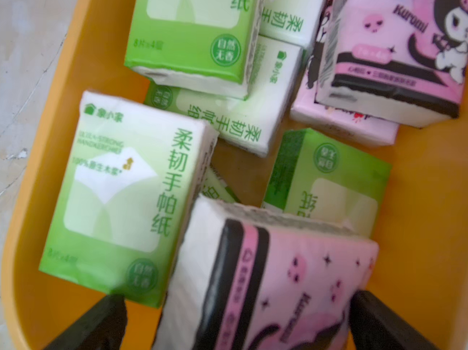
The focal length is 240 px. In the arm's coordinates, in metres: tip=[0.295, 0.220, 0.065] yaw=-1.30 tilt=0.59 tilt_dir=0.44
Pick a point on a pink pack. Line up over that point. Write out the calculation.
Pink pack: at (396, 54)
Spot straight below the gripper: (233, 313)
Offset right in the image ≈ 0.065 m
Offset up in the image ≈ 0.094 m
Image right, in the arm's axes = (cos(yaw), sin(yaw)) = (cos(-1.30), sin(-1.30)) = (0.267, -0.964)
Image up, in the arm's axes = (-sin(yaw), cos(yaw)) = (0.964, 0.267)
Move = offset right × image right + offset up × image up = 0.065 × (0.267, -0.964) + 0.094 × (0.964, 0.267) = (0.108, -0.038) m
New position = tip + move = (0.295, 0.220) + (0.108, -0.038) = (0.403, 0.182) m
Length of the move = √(0.108² + (-0.038)²) = 0.114 m
Lined up to begin with (within 0.02 m)? 0.114 ≥ 0.02, so no
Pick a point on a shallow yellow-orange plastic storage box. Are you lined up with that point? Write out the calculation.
Shallow yellow-orange plastic storage box: at (451, 161)
Spot straight below the gripper: (233, 313)
Offset right in the image ≈ 0.086 m
Offset up in the image ≈ 0.056 m
Image right, in the arm's axes = (cos(yaw), sin(yaw)) = (cos(-1.30), sin(-1.30)) = (0.267, -0.964)
Image up, in the arm's axes = (-sin(yaw), cos(yaw)) = (0.964, 0.267)
Move = offset right × image right + offset up × image up = 0.086 × (0.267, -0.964) + 0.056 × (0.964, 0.267) = (0.077, -0.068) m
New position = tip + move = (0.295, 0.220) + (0.077, -0.068) = (0.372, 0.152) m
Length of the move = √(0.077² + (-0.068)²) = 0.103 m
Lined up (within 0.02 m)? 0.103 ≥ 0.02, so no
